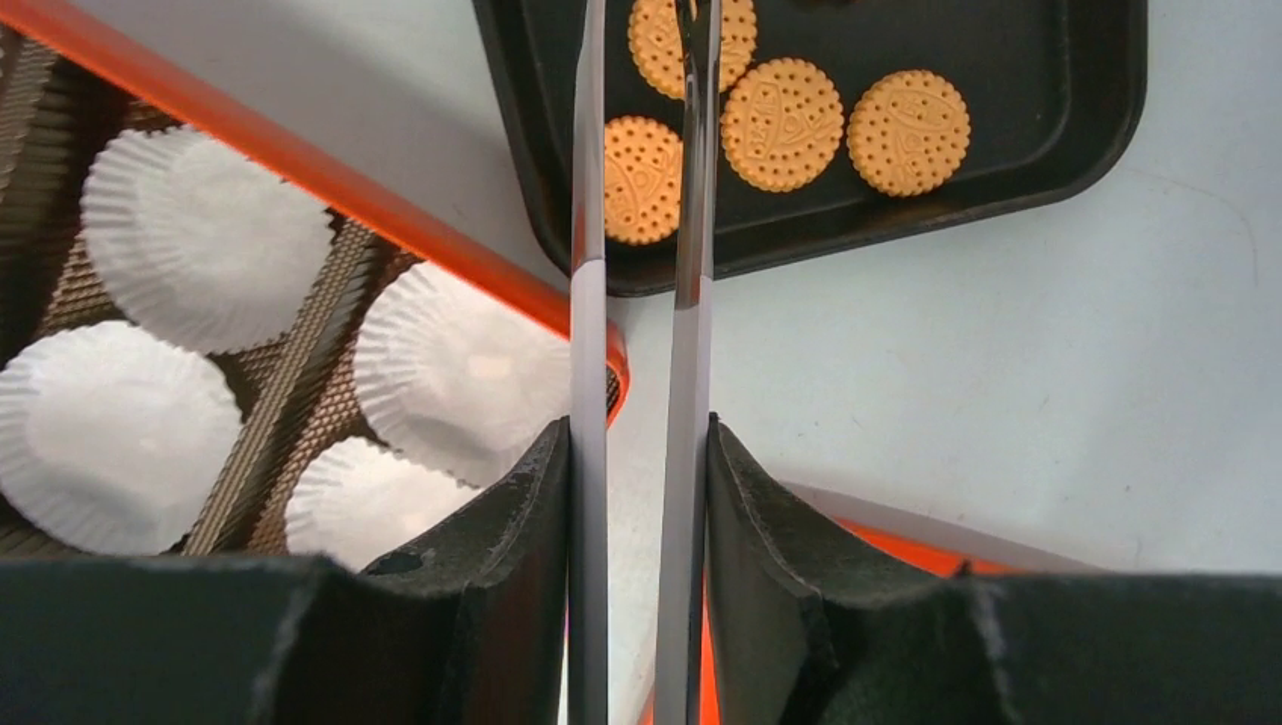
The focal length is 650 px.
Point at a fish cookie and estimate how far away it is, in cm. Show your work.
Position in the image: (910, 120)
Opposite edges: (909, 71), (909, 195)
Size in pixels = 195 - 71 = 124 px
True size ~ 4.7 cm
Depth = focal length * true size / size in pixels = 650 * 4.7 / 124 = 24.6 cm
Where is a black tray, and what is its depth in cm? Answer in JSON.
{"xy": [1039, 59], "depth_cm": 26.3}
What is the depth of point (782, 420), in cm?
29.6
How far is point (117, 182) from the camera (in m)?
0.236
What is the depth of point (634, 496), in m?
0.301
